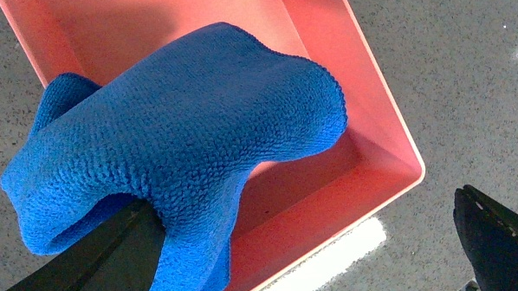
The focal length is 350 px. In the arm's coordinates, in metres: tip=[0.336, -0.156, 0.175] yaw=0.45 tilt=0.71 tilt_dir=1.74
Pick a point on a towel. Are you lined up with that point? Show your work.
Towel: at (182, 156)
Going straight down, the gripper lands at: (221, 175)
Error right in the picture ~ -0.035 m
Error up in the picture ~ 0.010 m
Picture right, in the arm's axes = (cos(yaw), sin(yaw)) = (cos(0.45), sin(0.45)) = (0.900, 0.435)
Picture up, in the arm's axes = (-sin(yaw), cos(yaw)) = (-0.435, 0.900)
Move = error right * picture right + error up * picture up = -0.035 * (0.900, 0.435) + 0.010 * (-0.435, 0.900) = (-0.036, -0.006) m
Goal = tip + move = (0.336, -0.156) + (-0.036, -0.006) = (0.300, -0.162) m
Length of the move = sqrt((-0.036)**2 + (-0.006)**2) = 0.036 m
Lined up (within 0.02 m)? 0.036 >= 0.02, so no
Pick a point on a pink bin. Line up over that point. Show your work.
Pink bin: at (346, 70)
Going straight down, the gripper lands at: (221, 175)
Error right in the picture ~ 0.107 m
Error up in the picture ~ 0.103 m
Picture right, in the arm's axes = (cos(yaw), sin(yaw)) = (cos(0.45), sin(0.45)) = (0.900, 0.435)
Picture up, in the arm's axes = (-sin(yaw), cos(yaw)) = (-0.435, 0.900)
Move = error right * picture right + error up * picture up = 0.107 * (0.900, 0.435) + 0.103 * (-0.435, 0.900) = (0.051, 0.139) m
Goal = tip + move = (0.336, -0.156) + (0.051, 0.139) = (0.387, -0.017) m
Length of the move = sqrt(0.051**2 + 0.139**2) = 0.148 m
Lined up already (within 0.02 m)? 0.148 >= 0.02, so no
